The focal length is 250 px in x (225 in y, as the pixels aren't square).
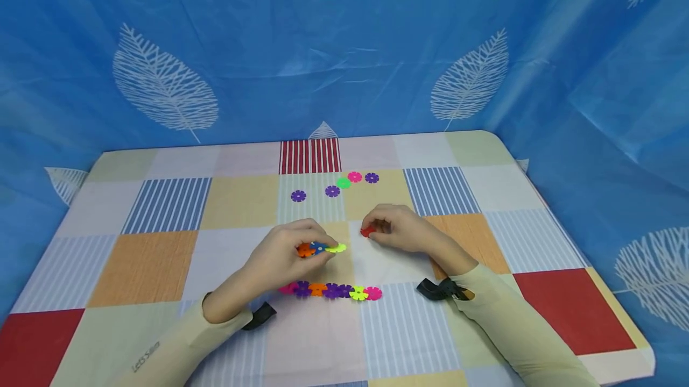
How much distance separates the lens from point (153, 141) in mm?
590

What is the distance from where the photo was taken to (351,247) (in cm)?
48.0

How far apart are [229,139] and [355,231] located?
391mm

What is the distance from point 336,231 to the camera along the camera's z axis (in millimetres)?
504

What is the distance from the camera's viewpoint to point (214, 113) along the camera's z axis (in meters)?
0.54

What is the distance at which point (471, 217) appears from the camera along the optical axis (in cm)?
53.2

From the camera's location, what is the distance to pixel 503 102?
24.71 inches

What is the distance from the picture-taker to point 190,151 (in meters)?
0.60

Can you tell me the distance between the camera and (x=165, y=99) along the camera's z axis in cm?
49.0

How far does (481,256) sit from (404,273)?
0.514ft

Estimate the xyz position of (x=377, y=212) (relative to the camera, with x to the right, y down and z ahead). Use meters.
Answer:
(0.063, 0.036, 0.447)

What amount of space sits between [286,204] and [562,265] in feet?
1.81

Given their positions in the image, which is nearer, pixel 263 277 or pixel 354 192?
pixel 263 277

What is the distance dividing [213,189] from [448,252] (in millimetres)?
487

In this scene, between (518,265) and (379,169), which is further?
(379,169)

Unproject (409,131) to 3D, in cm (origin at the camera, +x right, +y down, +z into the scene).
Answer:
(17.9, -18.5, 66.7)

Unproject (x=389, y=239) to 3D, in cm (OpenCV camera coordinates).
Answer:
(8.3, 9.0, 44.4)

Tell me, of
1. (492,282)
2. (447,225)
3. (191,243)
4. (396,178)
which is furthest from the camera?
(396,178)

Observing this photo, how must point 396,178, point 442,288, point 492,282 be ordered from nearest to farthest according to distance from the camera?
point 492,282
point 442,288
point 396,178

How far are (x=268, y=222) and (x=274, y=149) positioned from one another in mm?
218

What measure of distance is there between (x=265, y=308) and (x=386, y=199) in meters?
0.33

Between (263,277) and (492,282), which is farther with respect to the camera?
(492,282)

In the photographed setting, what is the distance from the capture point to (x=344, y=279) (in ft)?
1.46
